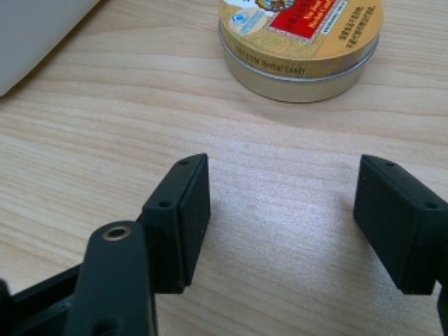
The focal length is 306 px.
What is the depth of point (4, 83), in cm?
12.7
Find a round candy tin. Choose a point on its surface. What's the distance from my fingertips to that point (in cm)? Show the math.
Where the fingertips would meet: at (282, 185), depth ≈ 11.2 cm
Round candy tin: at (300, 42), depth ≈ 11.7 cm
Ahead = object depth − fingertip depth = 11.7 − 11.2 = 0.5 cm
Right of the fingertips ≈ 0.7 cm
Down from the fingertips ≈ -5.5 cm
Total distance = √(ahead² + right² + down²) = √(0.5² + 0.7² + (-5.5)²) = 5.6 cm
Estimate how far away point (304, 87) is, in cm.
12.3
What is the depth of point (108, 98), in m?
0.135
